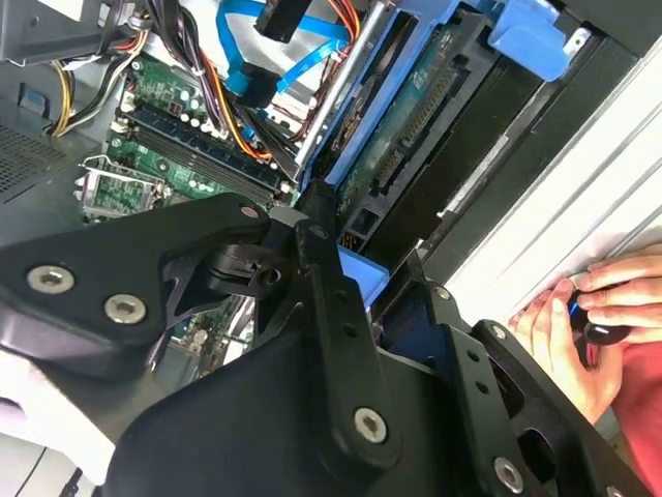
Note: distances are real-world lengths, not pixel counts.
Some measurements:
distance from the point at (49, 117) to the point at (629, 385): 0.80 m
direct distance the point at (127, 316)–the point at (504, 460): 0.07 m
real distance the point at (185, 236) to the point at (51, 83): 0.36 m
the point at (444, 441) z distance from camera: 0.07 m
